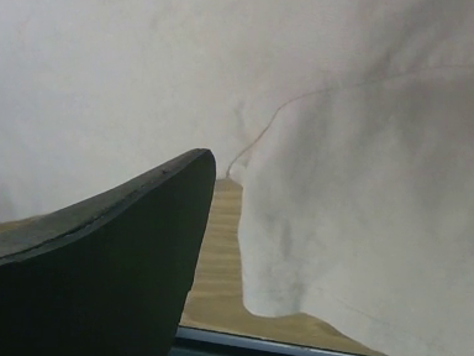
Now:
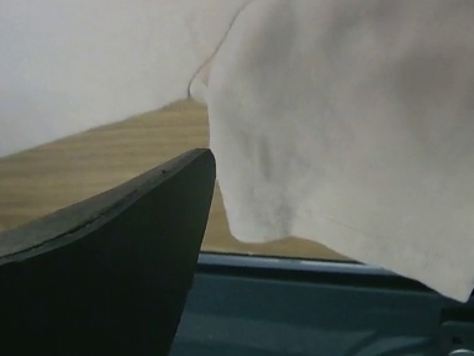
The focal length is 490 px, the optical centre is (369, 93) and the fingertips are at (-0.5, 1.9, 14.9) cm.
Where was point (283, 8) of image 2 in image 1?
[320, 109]
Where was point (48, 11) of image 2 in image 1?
[111, 89]
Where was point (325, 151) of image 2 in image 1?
[342, 237]
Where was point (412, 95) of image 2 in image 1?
[430, 195]
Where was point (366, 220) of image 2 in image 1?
[374, 305]
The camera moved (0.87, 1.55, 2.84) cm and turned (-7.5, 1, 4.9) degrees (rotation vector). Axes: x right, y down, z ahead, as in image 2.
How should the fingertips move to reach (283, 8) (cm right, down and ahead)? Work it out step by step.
Match in image 1: (320, 109)
Lens distortion: small
Corrected for the turn = (320, 109) rotated by (7.5, -1, -4.9) degrees = (310, 49)
Parallax in y = 49 - 8 = 41 px
Pixels from centre = 49 - 93 = -44 px
Depth = (focal length * move down - pixels from centre * move ahead) / parallax = (490 * 1.55 - (-44) * 2.84) / 41 = (759.5 - (-124.96)) / 41 = 884.46 / 41 = 21.6 cm
Right of the camera = (x - centre x) * depth / focal length = (283 - 369) * 21.6 / 490 = -3.8 cm
Down from the camera = (y - centre y) * depth / focal length = (8 - 93) * 21.6 / 490 = -3.7 cm
Offset = (right, down, depth) - fingertips = (-3.8, -3.7, 21.6) - (-0.5, 1.9, 14.9) = (-3.3, -5.6, 6.7) cm
Between the fingers? no
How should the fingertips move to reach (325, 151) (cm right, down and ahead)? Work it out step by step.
Match in image 1: (342, 237)
Lens distortion: small
Corrected for the turn = (342, 237) rotated by (7.5, -1, -4.9) degrees = (344, 172)
Parallax in y = 172 - 151 = 21 px
Pixels from centre = 172 - 93 = 79 px
Depth = (focal length * move down - pixels from centre * move ahead) / parallax = (490 * 1.55 - 79 * 2.84) / 21 = (759.5 - 224.36) / 21 = 535.14 / 21 = 25.5 cm
Right of the camera = (x - centre x) * depth / focal length = (325 - 369) * 25.5 / 490 = -2.3 cm
Down from the camera = (y - centre y) * depth / focal length = (151 - 93) * 25.5 / 490 = 3.0 cm
Offset = (right, down, depth) - fingertips = (-2.3, 3.0, 25.5) - (-0.5, 1.9, 14.9) = (-1.8, 1.1, 10.6) cm
Between the fingers? no
